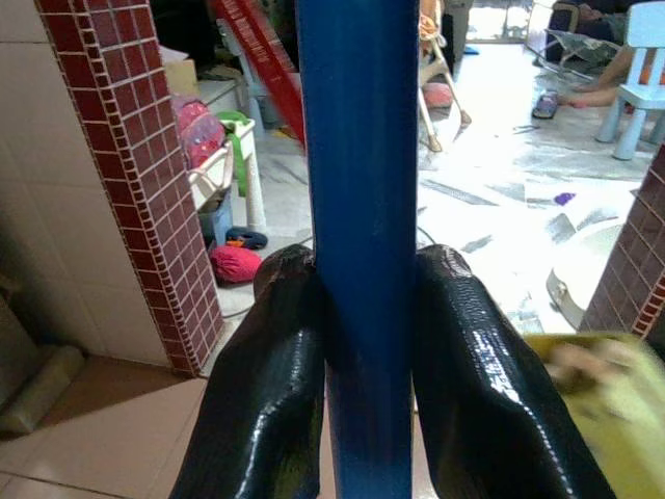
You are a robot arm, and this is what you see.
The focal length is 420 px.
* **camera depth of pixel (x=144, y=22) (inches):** 29.2
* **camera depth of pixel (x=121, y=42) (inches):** 27.1
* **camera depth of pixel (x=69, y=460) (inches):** 34.4
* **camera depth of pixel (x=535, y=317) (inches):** 43.4
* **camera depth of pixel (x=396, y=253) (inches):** 3.0
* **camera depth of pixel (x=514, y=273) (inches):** 48.9
